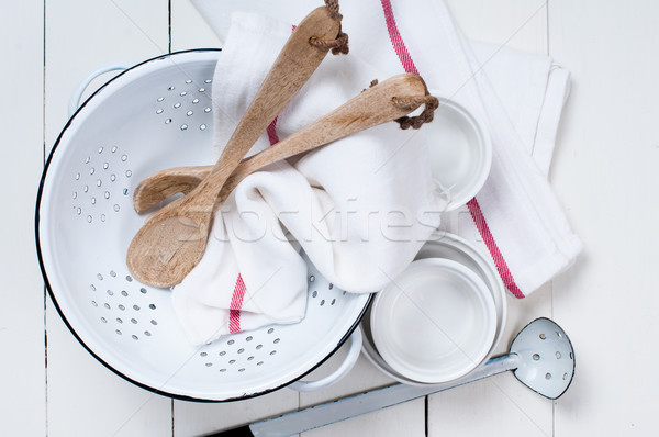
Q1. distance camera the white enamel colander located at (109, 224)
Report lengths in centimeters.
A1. 70.1

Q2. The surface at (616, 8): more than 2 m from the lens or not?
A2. Nope.

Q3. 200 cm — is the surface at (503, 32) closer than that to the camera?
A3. Yep.

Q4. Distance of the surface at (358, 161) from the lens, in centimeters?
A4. 63.1

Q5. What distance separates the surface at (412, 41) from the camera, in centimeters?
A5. 74.7

